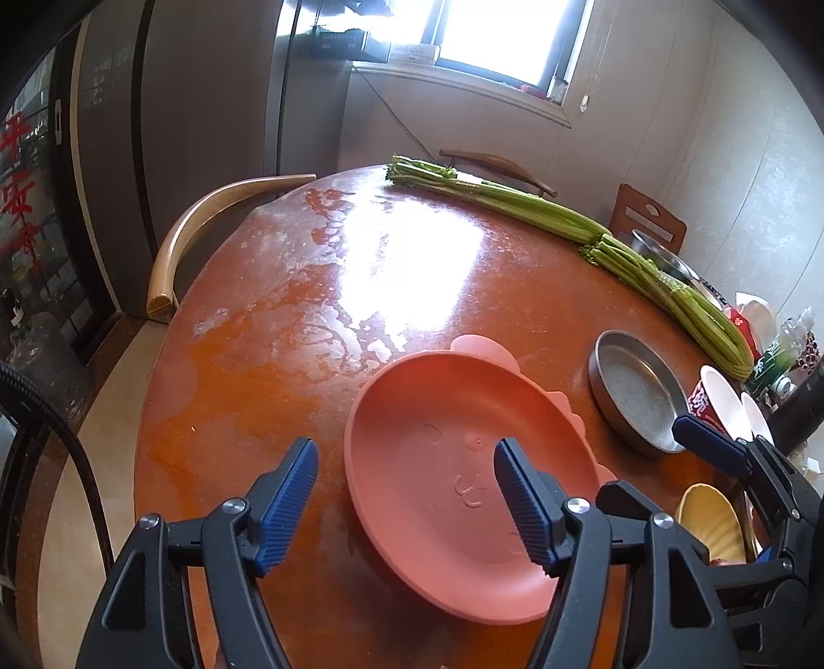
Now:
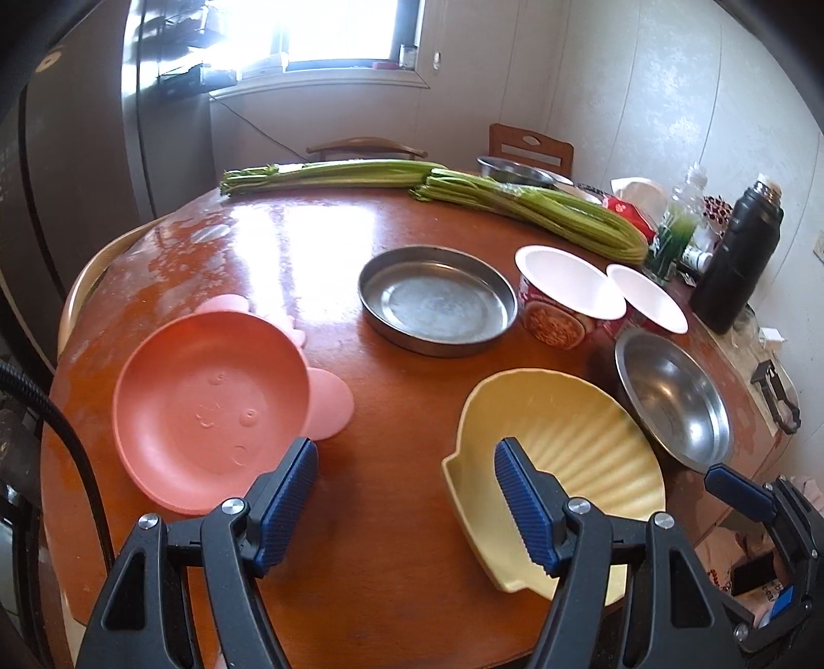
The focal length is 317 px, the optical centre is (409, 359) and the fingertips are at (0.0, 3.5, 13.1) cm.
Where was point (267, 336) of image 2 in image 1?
[539, 409]
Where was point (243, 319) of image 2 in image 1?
[515, 382]
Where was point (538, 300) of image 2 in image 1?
[710, 423]
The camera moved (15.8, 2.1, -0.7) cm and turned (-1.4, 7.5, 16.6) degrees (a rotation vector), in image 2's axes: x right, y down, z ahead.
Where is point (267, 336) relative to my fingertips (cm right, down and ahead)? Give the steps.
Match in image 1: (539, 409)
Lens distortion: too large to triangulate
Estimated depth ~ 19.6 cm
Right of the camera ~ -9.4 cm
Down from the camera ~ -1.5 cm
Offset = (right, down, depth) - fingertips = (-9.4, -1.5, 19.6) - (0.0, 3.5, 13.1) = (-9.4, -5.0, 6.5) cm
Between the fingers? no
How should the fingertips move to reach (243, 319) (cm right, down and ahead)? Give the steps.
Match in image 1: (515, 382)
Lens distortion: too large to triangulate
Estimated depth ~ 19.8 cm
Right of the camera ~ -11.6 cm
Down from the camera ~ -2.8 cm
Offset = (right, down, depth) - fingertips = (-11.6, -2.8, 19.8) - (0.0, 3.5, 13.1) = (-11.6, -6.3, 6.7) cm
Between the fingers? no
